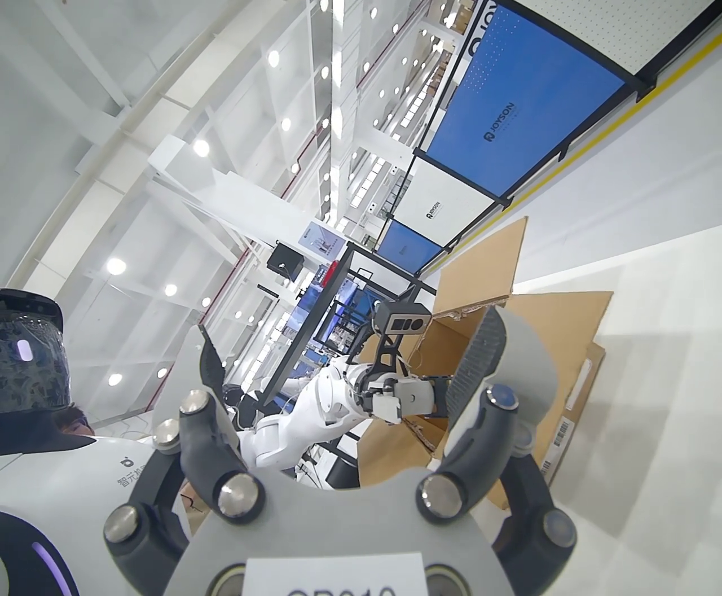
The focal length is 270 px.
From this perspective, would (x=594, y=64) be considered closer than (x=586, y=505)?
No

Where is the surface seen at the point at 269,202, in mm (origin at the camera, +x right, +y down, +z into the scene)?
(-1288, -1399, 3931)

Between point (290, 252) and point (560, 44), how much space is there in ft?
11.18

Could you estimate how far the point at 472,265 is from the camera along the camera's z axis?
0.50 meters

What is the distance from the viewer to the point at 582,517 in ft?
0.93

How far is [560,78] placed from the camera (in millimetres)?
1693

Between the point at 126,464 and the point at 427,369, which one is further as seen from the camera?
the point at 427,369

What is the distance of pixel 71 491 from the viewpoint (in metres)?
0.31

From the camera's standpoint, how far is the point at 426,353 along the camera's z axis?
66.1cm

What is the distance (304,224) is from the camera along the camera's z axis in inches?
153.61

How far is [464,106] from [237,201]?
3.22 metres

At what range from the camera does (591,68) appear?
5.112 feet

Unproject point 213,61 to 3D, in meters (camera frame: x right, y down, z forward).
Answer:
(-1.867, -3.089, 3.259)

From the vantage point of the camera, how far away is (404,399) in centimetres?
31.4

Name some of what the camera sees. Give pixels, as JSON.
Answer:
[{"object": "box", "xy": [566, 329]}]

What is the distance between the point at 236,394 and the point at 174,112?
12.390 feet

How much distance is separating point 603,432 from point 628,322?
0.501 feet

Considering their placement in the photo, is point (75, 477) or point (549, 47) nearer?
point (75, 477)
